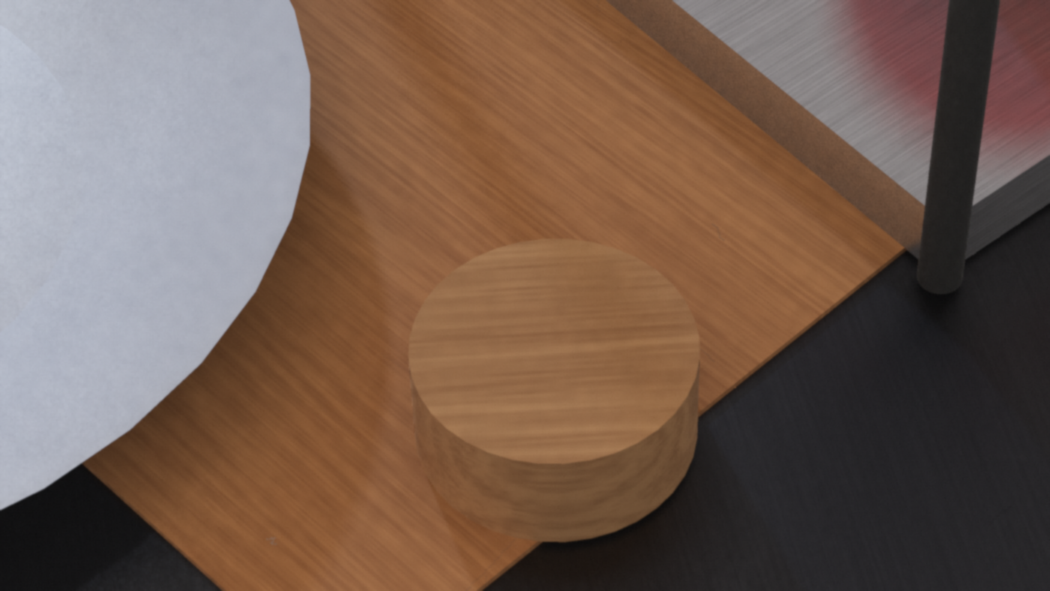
- From the viewpoint of this shot, is the spot at (x=810, y=211) under 700mm away?
a. Yes b. No
- a
- Estimate how far the spot at (x=572, y=349) lies from the spot at (x=334, y=212) in the physical scene.
a. 71mm b. 104mm
- a
- Determine the distance from the spot at (x=561, y=487) to the spot at (x=329, y=5).
a. 139mm b. 222mm
- a
- Tell me the distance from the viewpoint to the spot at (x=329, y=5).
a. 963mm b. 589mm
- b
